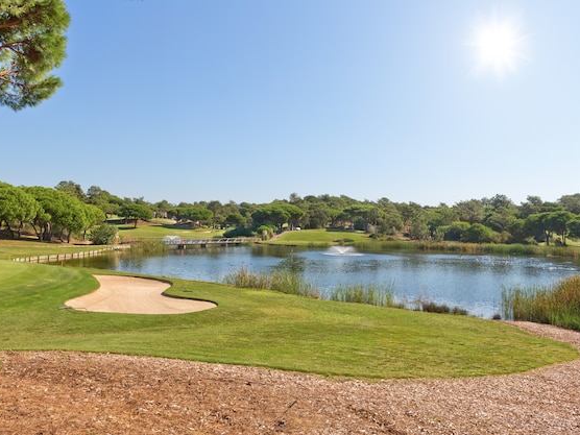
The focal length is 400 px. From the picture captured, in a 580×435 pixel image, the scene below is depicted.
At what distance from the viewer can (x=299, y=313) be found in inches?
553

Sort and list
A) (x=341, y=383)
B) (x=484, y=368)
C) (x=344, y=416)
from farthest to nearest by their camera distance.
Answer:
(x=484, y=368)
(x=341, y=383)
(x=344, y=416)

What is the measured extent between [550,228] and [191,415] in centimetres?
8603

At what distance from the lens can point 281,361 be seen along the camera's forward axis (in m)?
7.39

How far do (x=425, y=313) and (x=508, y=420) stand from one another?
11.3 m

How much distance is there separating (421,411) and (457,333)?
7.39 m

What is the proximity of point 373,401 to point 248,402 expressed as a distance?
1.76 m

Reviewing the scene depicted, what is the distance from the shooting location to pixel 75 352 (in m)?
7.10

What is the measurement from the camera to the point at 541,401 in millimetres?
6232

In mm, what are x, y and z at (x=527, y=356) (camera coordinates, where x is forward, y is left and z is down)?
(9398, -5458, 3194)

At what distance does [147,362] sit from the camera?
6644 millimetres

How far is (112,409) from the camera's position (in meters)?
4.38

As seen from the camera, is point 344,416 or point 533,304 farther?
point 533,304

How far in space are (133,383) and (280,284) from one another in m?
16.1

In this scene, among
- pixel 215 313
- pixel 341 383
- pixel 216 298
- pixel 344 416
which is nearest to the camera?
pixel 344 416

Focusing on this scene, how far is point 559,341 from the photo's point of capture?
11899 mm

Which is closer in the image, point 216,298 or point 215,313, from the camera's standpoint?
point 215,313

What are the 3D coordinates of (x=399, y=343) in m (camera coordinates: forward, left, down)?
(9.74, -2.62, 3.04)

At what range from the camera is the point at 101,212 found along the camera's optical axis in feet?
221

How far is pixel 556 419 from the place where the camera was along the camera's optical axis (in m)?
5.41

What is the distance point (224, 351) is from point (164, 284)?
39.4 feet

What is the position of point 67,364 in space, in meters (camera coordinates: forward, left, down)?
(6.17, 3.49, 2.30)

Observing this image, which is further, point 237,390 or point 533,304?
point 533,304
